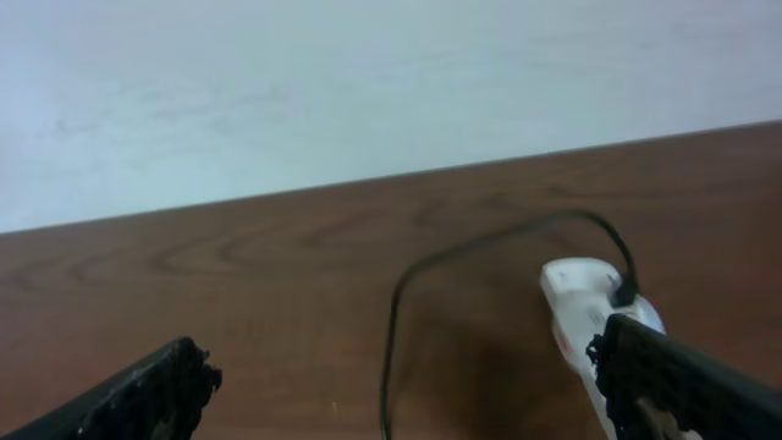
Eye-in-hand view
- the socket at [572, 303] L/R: right
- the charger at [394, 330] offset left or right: right 5 millimetres
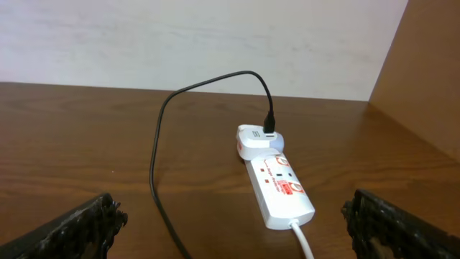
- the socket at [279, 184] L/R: right
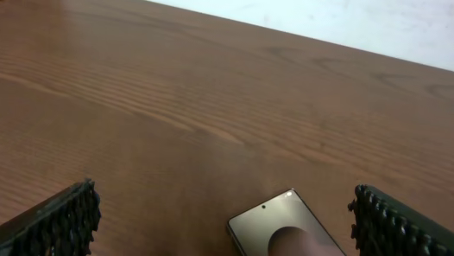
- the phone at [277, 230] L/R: right
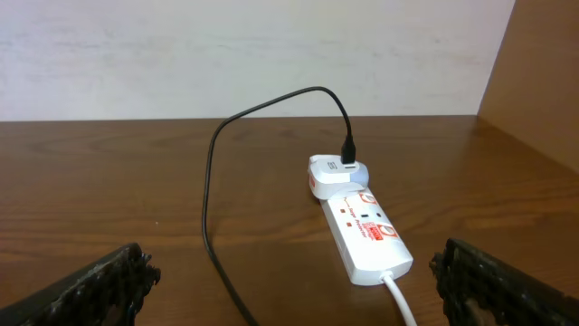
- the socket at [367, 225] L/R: right
